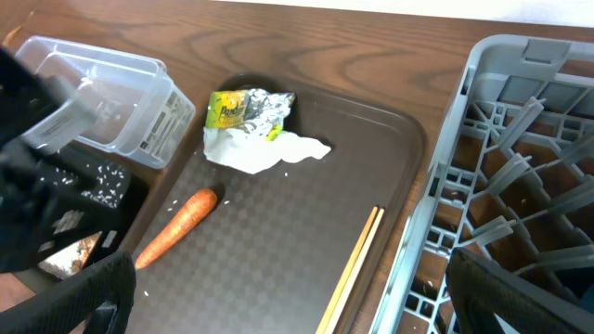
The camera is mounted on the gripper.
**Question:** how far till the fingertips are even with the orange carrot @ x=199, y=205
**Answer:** That'd be 9.7 in.

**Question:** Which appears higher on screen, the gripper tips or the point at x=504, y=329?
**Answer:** The gripper tips are higher in the photo.

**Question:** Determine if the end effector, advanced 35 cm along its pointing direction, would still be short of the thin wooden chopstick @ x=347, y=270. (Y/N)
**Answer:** N

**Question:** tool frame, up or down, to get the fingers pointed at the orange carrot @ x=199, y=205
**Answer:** In the end effector's frame, the vertical direction toward the orange carrot @ x=199, y=205 is down.

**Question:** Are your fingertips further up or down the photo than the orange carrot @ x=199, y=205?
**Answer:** The fingertips are further down in the photo.

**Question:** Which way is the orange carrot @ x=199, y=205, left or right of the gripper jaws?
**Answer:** My answer: left.

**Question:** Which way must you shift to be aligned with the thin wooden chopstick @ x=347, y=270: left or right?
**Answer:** My answer: right.

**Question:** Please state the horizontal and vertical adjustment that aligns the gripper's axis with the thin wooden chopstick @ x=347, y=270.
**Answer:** You'd move 2.2 in to the right and 6.3 in down.

